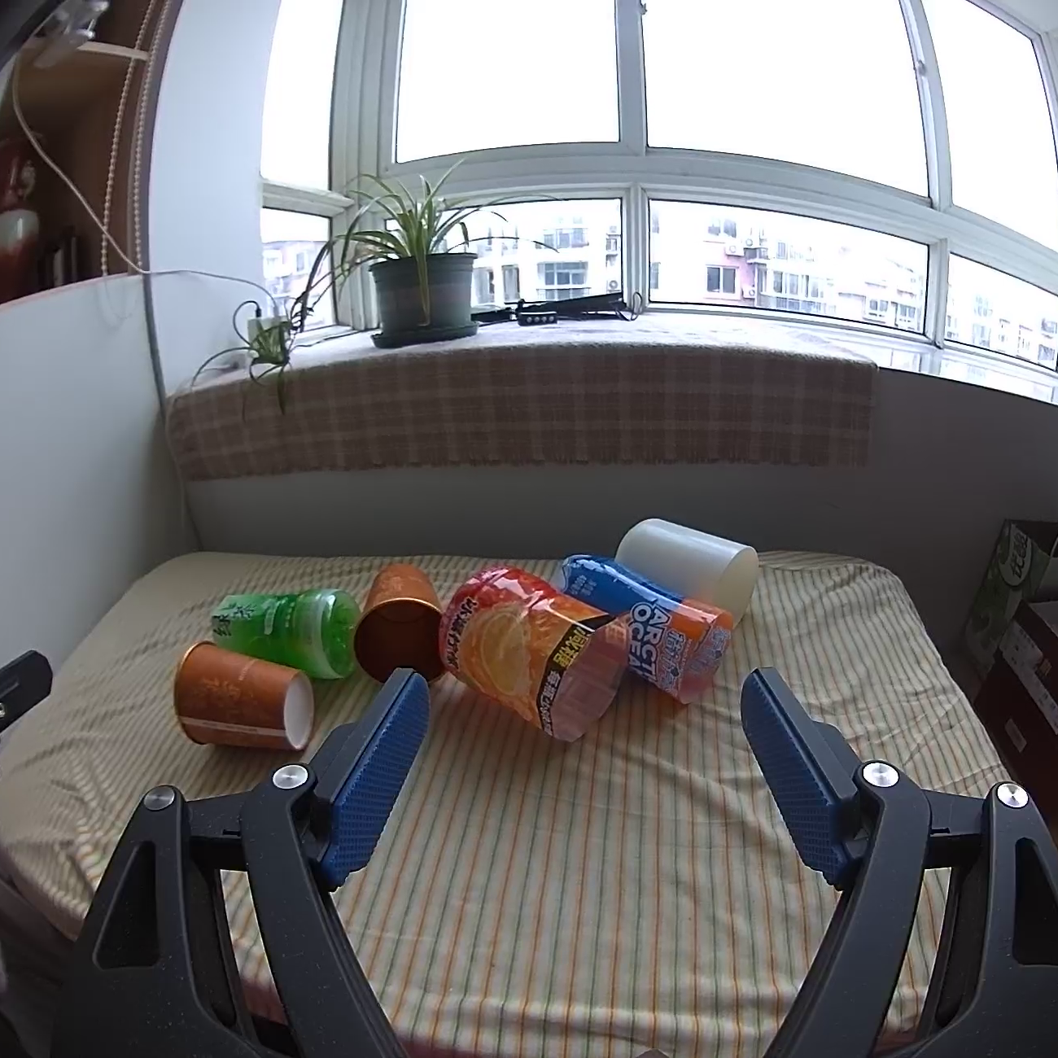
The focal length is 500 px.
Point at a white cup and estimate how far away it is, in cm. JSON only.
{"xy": [706, 567], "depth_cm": 34.4}
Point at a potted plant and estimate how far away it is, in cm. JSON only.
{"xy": [412, 240], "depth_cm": 53.2}
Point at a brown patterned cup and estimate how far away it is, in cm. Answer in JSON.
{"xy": [230, 699], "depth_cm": 24.1}
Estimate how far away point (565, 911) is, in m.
0.195
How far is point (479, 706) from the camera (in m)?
0.321
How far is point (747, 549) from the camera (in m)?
0.356
